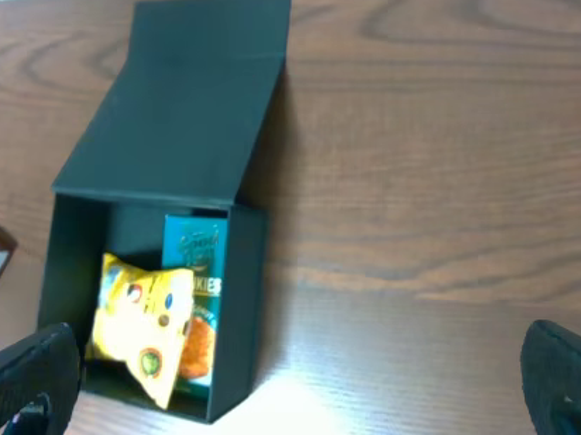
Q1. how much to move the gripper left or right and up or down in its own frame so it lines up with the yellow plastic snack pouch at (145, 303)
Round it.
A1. Left 13 centimetres / down 19 centimetres

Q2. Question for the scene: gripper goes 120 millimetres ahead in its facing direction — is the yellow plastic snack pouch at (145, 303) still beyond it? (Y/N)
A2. Y

